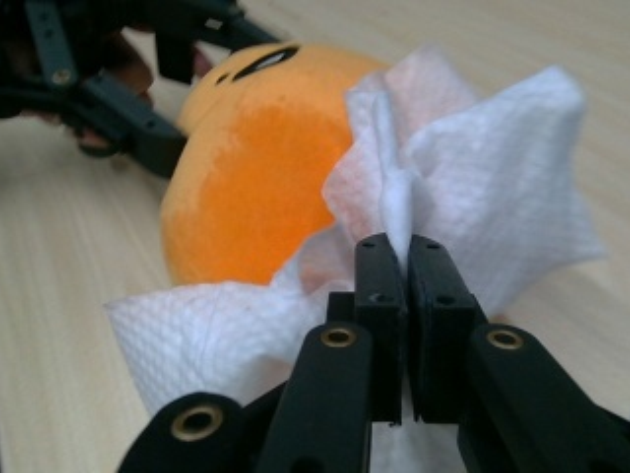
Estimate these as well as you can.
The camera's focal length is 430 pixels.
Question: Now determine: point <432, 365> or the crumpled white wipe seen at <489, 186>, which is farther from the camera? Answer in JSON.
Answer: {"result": "crumpled white wipe seen at <489, 186>"}

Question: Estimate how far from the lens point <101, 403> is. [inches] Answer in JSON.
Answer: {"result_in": 7.4}

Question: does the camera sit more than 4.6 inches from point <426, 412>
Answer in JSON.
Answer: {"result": false}

